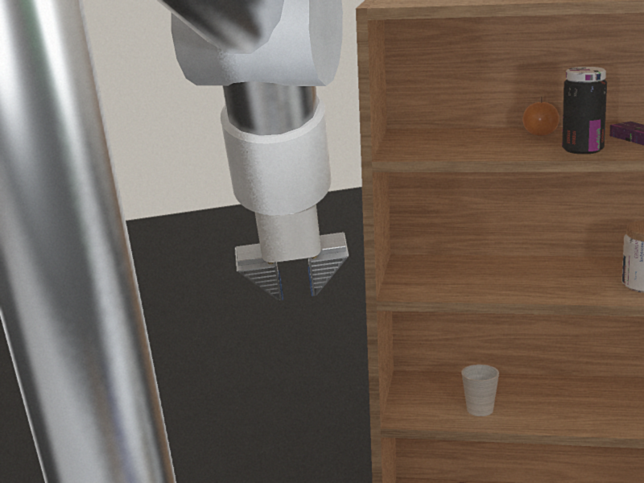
Q: Estimate the distance from the camera to pixel (419, 289). (in m)
A: 1.81 metres
Q: Estimate the distance from the camera to pixel (625, 309). (in m)
A: 1.70 metres
Q: Estimate the distance from the camera to pixel (510, 327). (in m)
A: 2.00 metres
Q: Estimate the distance from the camera to pixel (323, 165). (in m)
A: 0.74 metres
Q: Estimate the distance from the camera to pixel (176, 377). (in m)
A: 3.23 metres
Q: Estimate the distance from the camera to pixel (549, 286). (in m)
A: 1.79 metres
